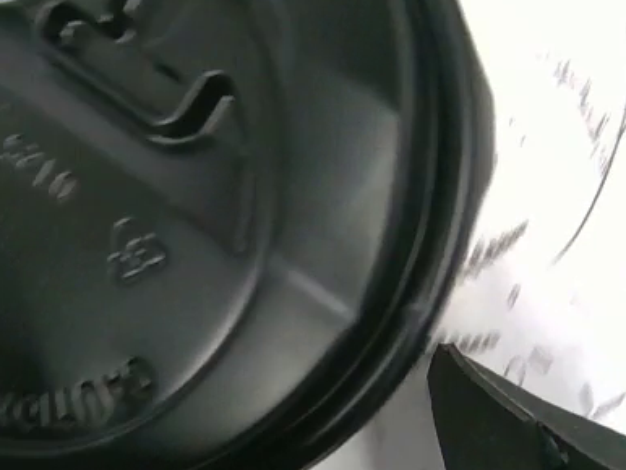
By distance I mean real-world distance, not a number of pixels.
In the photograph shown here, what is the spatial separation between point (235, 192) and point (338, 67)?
16 millimetres

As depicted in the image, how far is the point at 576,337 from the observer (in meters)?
0.150

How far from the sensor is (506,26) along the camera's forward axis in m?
0.162

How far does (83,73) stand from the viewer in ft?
0.232

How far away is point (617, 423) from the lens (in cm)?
14.6

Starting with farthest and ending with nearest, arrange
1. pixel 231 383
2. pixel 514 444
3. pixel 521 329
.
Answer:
pixel 521 329 > pixel 514 444 > pixel 231 383

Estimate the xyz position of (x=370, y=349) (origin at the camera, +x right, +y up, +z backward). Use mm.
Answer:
(6, -12, -64)

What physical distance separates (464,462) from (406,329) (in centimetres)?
7.3

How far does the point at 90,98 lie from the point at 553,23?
0.126 meters

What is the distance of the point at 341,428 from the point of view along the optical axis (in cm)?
6.8

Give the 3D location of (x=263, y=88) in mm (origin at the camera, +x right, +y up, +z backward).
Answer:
(-5, 15, -66)

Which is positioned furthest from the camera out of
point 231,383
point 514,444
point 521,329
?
point 521,329

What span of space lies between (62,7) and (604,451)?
0.298ft

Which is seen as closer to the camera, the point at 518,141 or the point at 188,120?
the point at 188,120

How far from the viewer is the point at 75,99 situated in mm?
70

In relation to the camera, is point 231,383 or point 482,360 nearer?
point 231,383

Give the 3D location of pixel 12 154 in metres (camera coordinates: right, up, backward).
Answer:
(-0.034, 0.009, -0.069)

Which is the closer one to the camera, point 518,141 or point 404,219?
point 404,219

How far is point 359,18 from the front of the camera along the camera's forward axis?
0.066 metres

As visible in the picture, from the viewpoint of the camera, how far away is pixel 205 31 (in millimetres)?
70

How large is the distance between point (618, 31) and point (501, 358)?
8.0 cm

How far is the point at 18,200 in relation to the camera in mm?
68

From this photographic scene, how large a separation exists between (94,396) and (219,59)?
38 mm
